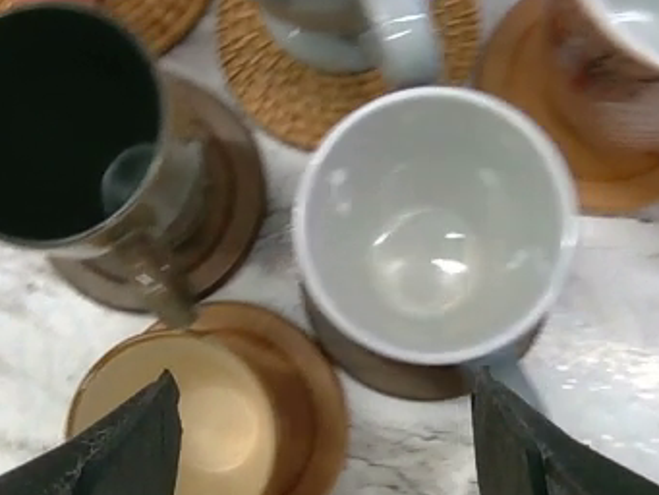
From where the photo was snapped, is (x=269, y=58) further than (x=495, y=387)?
Yes

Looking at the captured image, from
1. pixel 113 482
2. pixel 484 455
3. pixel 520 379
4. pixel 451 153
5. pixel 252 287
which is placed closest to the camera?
pixel 113 482

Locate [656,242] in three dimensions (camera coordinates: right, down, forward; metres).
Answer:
(0.119, -0.002, 0.271)

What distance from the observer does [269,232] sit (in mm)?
287

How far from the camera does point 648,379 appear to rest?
264 millimetres

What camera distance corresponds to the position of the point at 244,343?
274mm

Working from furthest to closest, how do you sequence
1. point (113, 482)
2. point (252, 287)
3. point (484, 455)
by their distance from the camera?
point (252, 287), point (484, 455), point (113, 482)

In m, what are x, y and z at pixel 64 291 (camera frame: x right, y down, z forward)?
(-0.101, 0.017, 0.292)

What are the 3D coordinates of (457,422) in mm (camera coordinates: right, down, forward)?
(46, 63, 269)

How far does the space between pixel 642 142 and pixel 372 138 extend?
0.088 m

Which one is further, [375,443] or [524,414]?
[375,443]

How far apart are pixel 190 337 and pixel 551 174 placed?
11.0 cm

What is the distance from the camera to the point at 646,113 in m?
0.198

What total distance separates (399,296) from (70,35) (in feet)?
0.450

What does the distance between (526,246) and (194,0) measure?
172mm

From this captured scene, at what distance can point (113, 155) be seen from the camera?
0.923 ft

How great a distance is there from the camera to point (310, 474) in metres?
0.264

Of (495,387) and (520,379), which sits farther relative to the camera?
(520,379)

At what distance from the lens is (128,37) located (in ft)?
0.671

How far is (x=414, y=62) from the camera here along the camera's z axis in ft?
0.651

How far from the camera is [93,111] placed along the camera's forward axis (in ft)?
0.843

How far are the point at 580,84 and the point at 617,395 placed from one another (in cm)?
11.5

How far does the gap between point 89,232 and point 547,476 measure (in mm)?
140
